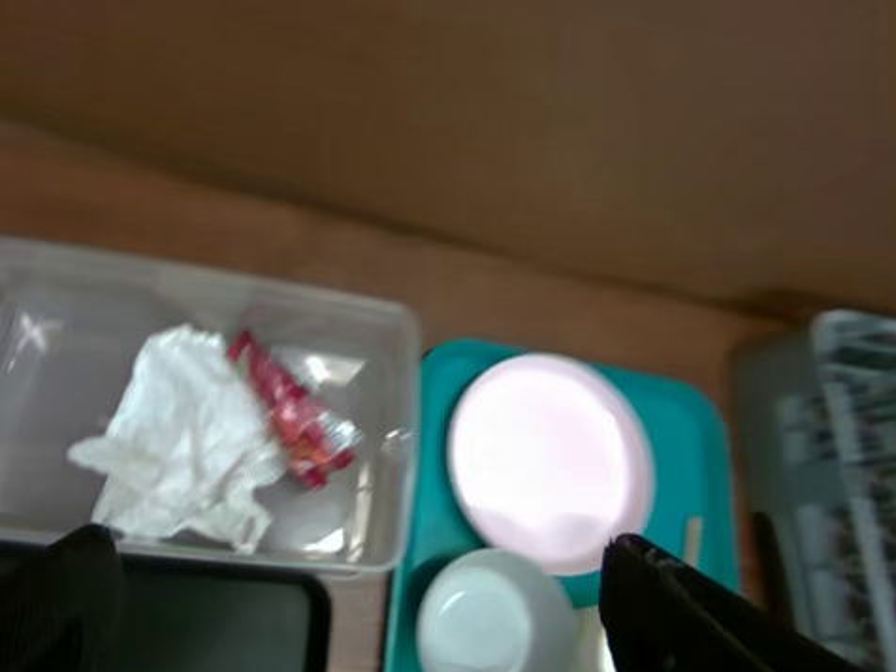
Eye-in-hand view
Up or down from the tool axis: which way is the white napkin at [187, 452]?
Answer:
down
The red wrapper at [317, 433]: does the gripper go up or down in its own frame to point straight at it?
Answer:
down
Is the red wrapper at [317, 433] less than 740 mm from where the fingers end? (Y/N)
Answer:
Y
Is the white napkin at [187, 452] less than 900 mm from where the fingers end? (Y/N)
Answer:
Y
